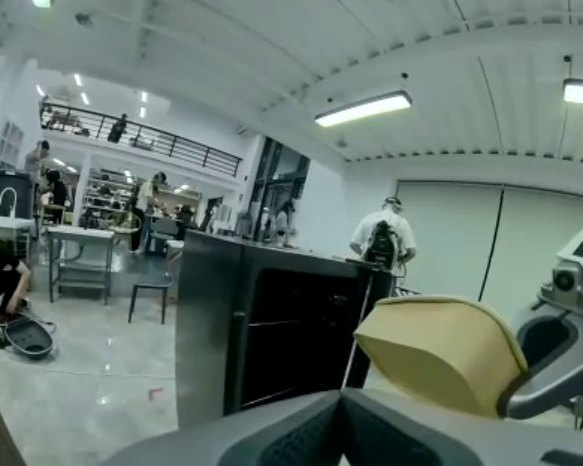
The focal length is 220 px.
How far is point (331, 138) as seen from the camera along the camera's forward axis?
11.877 ft

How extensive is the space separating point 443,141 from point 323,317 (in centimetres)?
313.7

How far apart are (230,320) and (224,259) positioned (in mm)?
100

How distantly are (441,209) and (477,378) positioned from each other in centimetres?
356.1

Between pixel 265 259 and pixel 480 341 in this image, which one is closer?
pixel 480 341

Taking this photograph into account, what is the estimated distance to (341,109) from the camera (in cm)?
228.3

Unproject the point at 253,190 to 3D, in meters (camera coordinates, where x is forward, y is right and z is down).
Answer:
(7.382, -1.216, -1.358)

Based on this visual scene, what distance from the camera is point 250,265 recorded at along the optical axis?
0.35 metres

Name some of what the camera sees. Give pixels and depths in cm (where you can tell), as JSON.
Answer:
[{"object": "fridge", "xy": [265, 330], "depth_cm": 51.3}, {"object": "container", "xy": [438, 353]}]

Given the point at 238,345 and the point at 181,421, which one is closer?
the point at 238,345

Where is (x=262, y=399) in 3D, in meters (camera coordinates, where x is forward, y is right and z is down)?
(0.502, -0.096, 0.431)

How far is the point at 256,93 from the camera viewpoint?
9.708ft

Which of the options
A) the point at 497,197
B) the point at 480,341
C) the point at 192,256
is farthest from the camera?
the point at 497,197

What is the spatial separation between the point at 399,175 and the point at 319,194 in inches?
70.08

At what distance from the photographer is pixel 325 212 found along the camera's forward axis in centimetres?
456.3

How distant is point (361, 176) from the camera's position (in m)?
4.05

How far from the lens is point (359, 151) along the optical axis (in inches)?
149.34

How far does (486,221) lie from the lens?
2.38 metres
